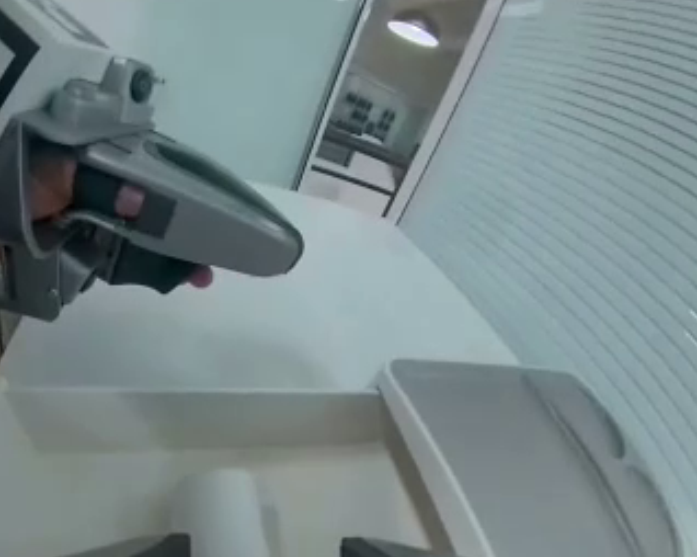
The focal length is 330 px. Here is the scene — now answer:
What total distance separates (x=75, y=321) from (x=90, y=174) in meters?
0.190

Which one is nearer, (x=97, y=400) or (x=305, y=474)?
(x=97, y=400)

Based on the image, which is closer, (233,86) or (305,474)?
(305,474)

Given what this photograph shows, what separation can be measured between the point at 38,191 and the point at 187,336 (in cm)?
18.8

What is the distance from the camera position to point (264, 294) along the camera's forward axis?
37.0cm

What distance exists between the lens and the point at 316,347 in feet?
1.068

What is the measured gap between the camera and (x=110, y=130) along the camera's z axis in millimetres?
129

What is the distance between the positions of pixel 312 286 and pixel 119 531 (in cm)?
34.7

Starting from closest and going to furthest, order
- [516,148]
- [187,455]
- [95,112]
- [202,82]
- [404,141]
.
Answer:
1. [95,112]
2. [187,455]
3. [516,148]
4. [202,82]
5. [404,141]

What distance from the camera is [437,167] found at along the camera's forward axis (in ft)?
2.522

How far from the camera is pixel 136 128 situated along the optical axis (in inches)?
6.08

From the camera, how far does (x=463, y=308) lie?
56.8 centimetres

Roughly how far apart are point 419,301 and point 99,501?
1.539 ft

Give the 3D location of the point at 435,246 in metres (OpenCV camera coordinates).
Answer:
(0.179, -0.068, 0.725)

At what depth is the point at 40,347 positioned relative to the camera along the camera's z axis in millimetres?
191

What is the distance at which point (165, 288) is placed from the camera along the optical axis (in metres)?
0.187

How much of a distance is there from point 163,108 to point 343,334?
4.416ft

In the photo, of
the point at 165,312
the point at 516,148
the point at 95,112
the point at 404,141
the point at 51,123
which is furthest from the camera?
the point at 404,141

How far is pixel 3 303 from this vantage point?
4.88 inches

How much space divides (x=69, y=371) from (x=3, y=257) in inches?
4.56

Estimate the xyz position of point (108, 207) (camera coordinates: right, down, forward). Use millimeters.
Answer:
(-101, -38, 124)

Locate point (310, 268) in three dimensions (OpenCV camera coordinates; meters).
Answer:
(-0.052, -0.014, 0.466)

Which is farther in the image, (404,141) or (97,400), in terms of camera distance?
(404,141)
